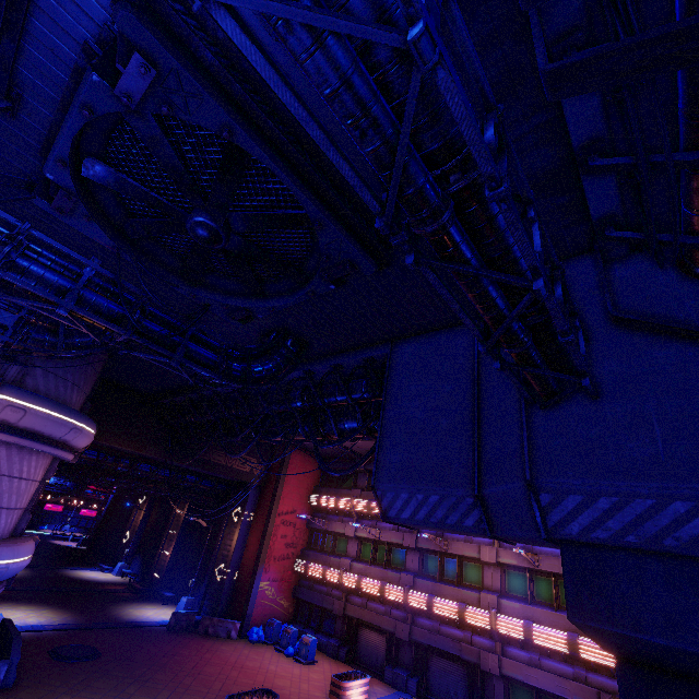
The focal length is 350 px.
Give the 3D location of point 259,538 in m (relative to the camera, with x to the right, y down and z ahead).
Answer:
(-6.64, 13.97, 25.77)

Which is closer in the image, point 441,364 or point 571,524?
point 571,524

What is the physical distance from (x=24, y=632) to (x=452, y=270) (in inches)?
1050

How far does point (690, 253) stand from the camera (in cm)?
554

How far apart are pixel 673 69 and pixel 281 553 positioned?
3015 cm

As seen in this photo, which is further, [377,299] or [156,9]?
[377,299]

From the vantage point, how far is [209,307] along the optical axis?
9.23 meters

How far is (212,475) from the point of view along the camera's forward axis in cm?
2797

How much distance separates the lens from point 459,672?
18.4m

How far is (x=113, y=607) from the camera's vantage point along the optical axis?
23.8 m

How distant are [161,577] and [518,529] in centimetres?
3375

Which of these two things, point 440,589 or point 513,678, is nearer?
point 513,678

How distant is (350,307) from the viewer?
1024 cm

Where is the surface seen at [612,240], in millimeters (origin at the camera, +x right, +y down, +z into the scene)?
(4518, -1869, 6012)

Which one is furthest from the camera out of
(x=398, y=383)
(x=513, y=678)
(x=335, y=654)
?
(x=335, y=654)

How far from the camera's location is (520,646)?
1702 cm

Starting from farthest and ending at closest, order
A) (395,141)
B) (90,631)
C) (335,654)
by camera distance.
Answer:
(335,654) → (90,631) → (395,141)

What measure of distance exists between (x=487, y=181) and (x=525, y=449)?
4.91 metres

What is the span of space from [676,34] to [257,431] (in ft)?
58.8

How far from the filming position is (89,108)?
16.2 ft

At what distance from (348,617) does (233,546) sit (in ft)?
31.1

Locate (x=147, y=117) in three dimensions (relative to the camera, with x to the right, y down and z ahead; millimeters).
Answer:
(-3070, -3536, 5324)

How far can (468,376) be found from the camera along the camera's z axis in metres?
9.17
